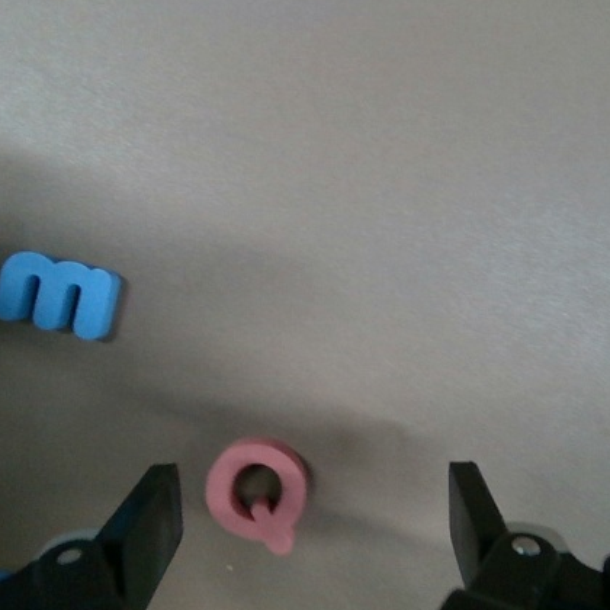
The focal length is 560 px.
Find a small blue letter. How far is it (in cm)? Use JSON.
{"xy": [39, 286], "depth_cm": 18.9}
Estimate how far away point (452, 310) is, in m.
0.19
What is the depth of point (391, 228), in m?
0.19
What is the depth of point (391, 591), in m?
0.19
